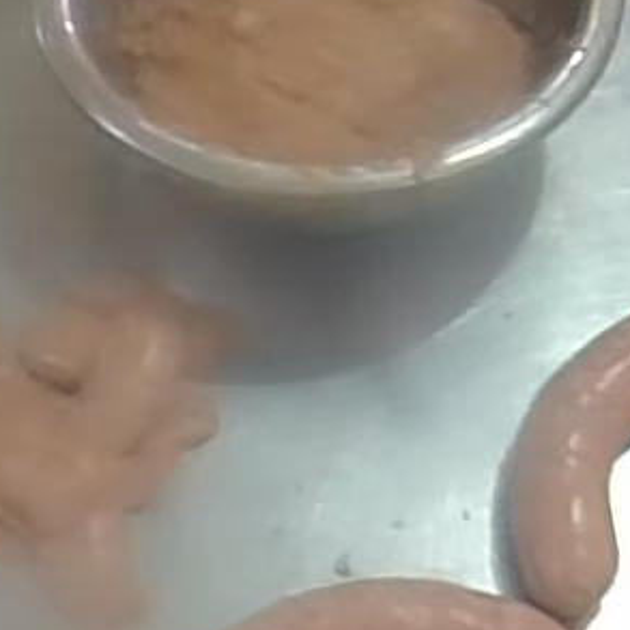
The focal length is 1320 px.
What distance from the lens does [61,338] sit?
0.638 m

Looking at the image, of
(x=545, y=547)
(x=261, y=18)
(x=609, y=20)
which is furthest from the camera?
(x=261, y=18)

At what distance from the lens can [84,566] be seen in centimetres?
58.8

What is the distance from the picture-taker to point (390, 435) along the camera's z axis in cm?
63.9

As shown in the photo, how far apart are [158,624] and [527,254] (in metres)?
0.272

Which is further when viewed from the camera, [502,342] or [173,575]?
[502,342]

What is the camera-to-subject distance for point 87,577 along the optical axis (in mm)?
587

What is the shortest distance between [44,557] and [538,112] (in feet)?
0.987

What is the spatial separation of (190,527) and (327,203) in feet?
0.531

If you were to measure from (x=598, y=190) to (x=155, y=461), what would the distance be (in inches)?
11.00

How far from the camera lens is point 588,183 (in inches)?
28.17

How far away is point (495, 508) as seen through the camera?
611mm

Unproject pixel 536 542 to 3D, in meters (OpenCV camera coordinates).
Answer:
(0.094, 0.097, 0.575)

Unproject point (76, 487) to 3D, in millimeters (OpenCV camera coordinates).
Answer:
(-109, 79, 597)

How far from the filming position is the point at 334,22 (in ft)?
2.367

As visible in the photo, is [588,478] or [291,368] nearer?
[588,478]

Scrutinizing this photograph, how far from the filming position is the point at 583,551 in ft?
1.874

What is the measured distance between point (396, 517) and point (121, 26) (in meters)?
0.324

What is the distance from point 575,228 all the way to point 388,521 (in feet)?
0.645

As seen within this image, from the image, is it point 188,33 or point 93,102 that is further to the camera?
point 188,33

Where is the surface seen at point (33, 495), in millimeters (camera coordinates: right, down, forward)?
(-128, 82, 594)

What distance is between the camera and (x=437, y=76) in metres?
0.703

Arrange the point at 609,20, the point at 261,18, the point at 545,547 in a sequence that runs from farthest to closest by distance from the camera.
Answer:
the point at 261,18
the point at 609,20
the point at 545,547
